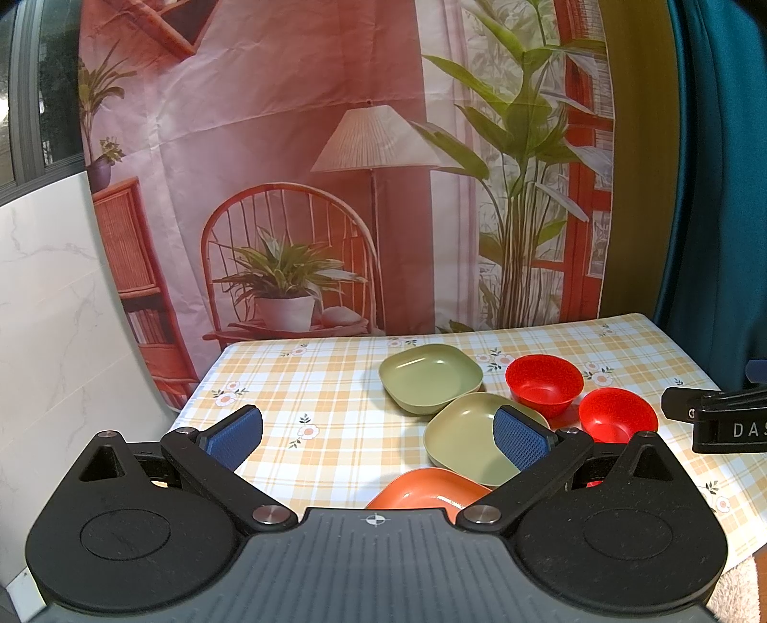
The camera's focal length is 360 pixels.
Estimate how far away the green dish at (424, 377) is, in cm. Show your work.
Actual size: about 14.4 cm
Edge pixels: (391, 396), (465, 354)
Size in the image = sqrt((465 - 391)^2 + (396 - 354)^2) = 85 px
Depth = focal length * actual size / size in the image = 360 * 14.4 / 85 = 61.0 cm
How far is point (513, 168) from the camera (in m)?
0.620
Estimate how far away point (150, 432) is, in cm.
109.6
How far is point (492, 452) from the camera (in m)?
0.432
